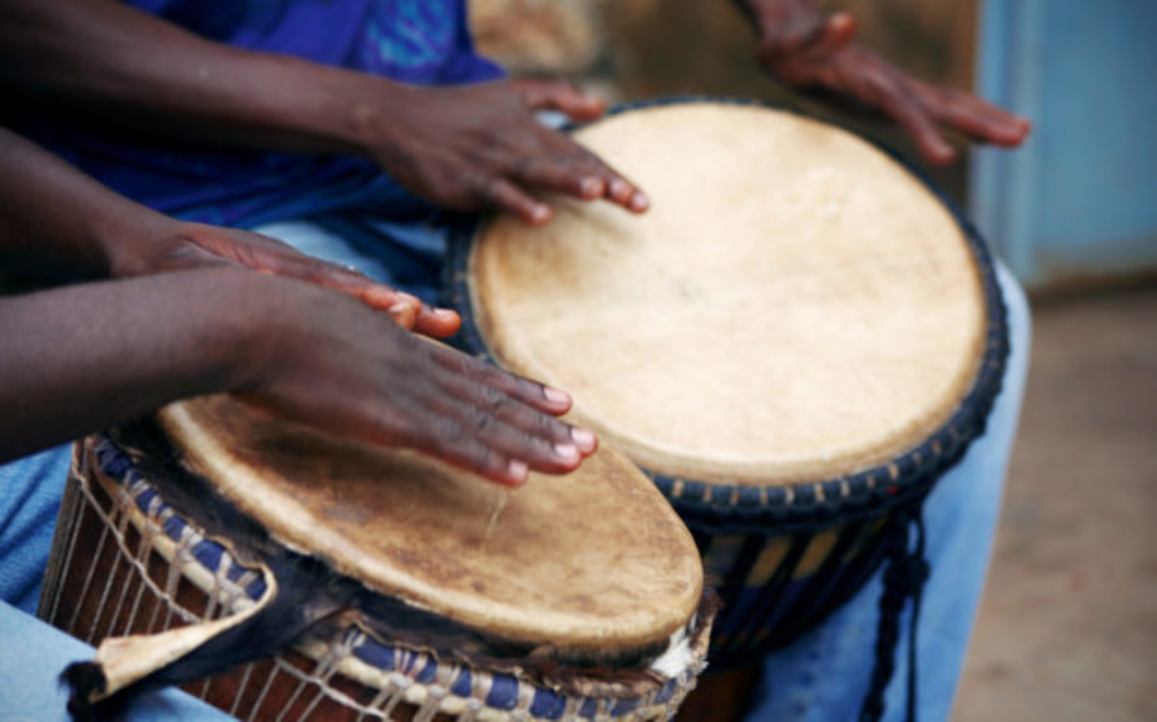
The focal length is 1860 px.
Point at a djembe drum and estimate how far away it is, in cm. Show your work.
Location: (754, 345)
Edge pixels: (576, 134), (920, 578)
Span in the image = √((920 - 576)² + (578 - 134)²) = 562 px
True span ≈ 33.6 cm
Depth = focal length · true span / span in the image = 1860 · 33.6 / 562 = 111.2 cm
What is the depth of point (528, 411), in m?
0.86
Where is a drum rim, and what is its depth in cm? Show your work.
Location: (798, 495)
Edge pixels: (448, 267), (965, 450)
Span in the image = √((965 - 448)² + (450 - 267)²) = 548 px
True span ≈ 30.5 cm
Depth = focal length · true span / span in the image = 1860 · 30.5 / 548 = 103.5 cm
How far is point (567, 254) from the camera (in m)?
1.13
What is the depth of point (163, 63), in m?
1.10
